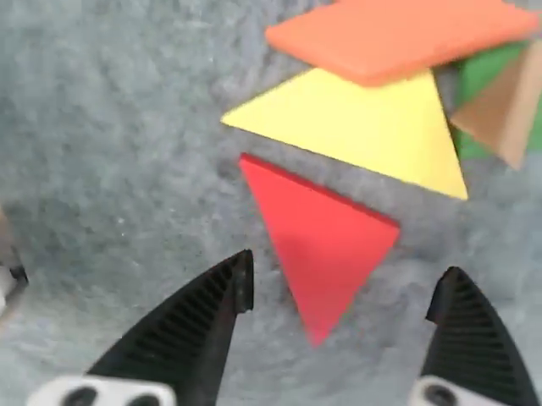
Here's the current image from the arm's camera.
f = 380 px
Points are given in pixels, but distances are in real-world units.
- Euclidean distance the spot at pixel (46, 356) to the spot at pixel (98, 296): 5.0 centimetres
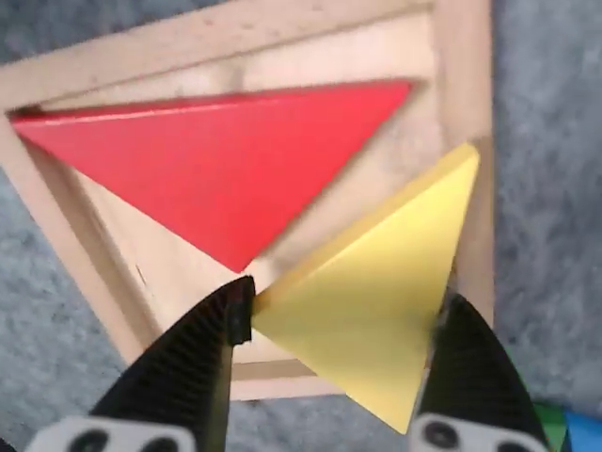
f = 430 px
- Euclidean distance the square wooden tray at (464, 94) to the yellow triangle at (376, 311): 5.5 centimetres
